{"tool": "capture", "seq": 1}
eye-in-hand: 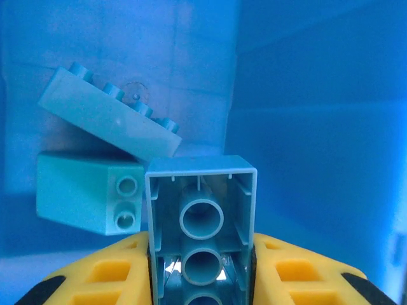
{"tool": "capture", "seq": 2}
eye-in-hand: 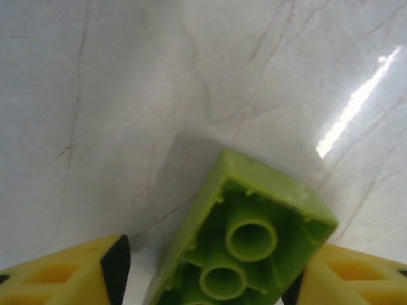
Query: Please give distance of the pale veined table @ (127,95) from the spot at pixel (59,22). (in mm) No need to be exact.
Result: 27 mm
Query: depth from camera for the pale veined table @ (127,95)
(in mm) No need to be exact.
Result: 76 mm
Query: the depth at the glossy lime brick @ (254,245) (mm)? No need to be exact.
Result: 69 mm
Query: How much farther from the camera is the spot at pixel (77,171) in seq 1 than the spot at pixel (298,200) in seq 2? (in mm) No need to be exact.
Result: 50 mm
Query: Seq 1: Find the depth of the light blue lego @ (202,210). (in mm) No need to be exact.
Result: 84 mm
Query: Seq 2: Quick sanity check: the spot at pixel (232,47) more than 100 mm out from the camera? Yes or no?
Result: no
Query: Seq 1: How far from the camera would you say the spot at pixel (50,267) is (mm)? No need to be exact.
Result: 141 mm
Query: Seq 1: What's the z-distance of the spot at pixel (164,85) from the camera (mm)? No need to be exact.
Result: 150 mm
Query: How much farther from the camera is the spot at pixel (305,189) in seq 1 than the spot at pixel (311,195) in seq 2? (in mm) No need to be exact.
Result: 38 mm
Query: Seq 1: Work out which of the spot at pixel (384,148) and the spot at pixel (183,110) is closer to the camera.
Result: the spot at pixel (384,148)
